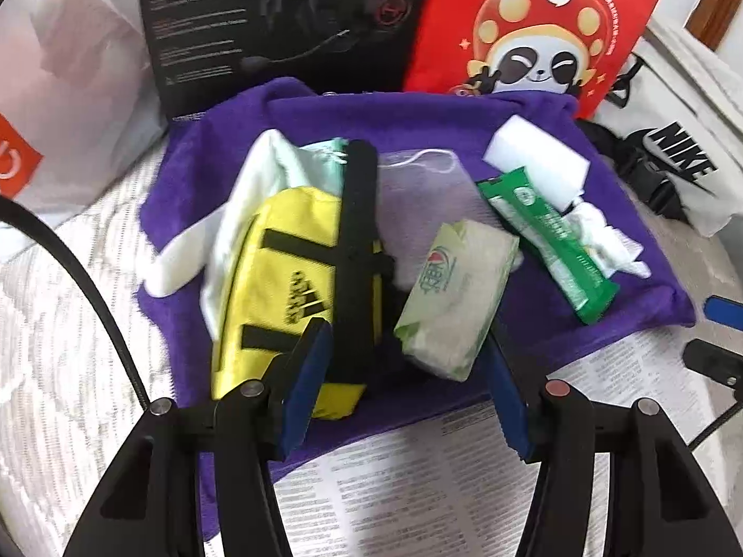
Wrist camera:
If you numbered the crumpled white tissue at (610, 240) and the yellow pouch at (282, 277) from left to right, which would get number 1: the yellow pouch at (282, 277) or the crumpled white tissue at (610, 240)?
The yellow pouch

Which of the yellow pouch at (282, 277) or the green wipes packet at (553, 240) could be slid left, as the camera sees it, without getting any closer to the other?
The yellow pouch

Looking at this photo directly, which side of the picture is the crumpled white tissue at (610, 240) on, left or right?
Right

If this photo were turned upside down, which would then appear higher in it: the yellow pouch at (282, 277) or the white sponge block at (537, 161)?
The yellow pouch

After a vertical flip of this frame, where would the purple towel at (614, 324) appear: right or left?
Right

